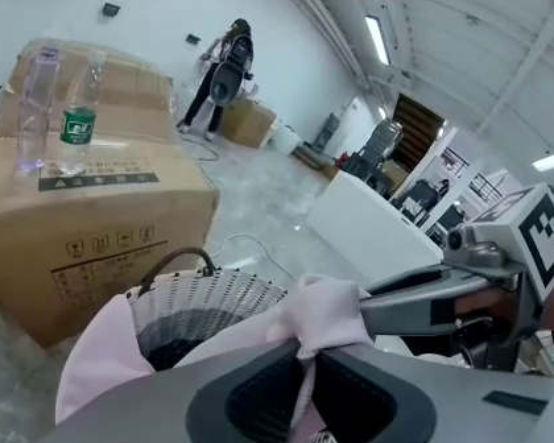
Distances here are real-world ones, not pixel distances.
- direct distance the spot at x=307, y=210–the spot at x=181, y=153: 1.64m
- sensor-to-spot at x=307, y=210 distance: 2.11m
- proximity winner the spot at x=282, y=149 vs the spot at x=322, y=330: the spot at x=322, y=330
- distance from the spot at x=271, y=107 to the spot at x=363, y=82: 2.48m
